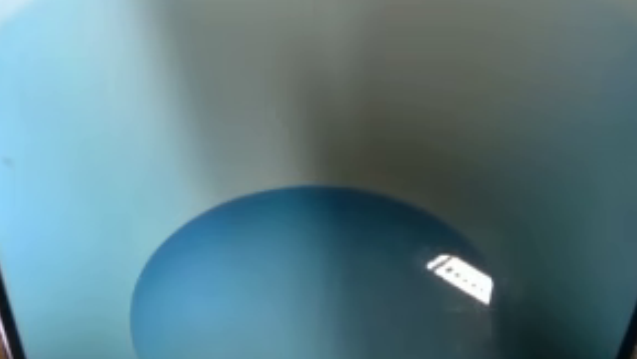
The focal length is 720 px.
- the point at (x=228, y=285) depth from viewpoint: 75 millimeters
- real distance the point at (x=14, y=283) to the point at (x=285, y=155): 33 millimeters
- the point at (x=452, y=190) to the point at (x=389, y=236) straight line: 8 millimeters
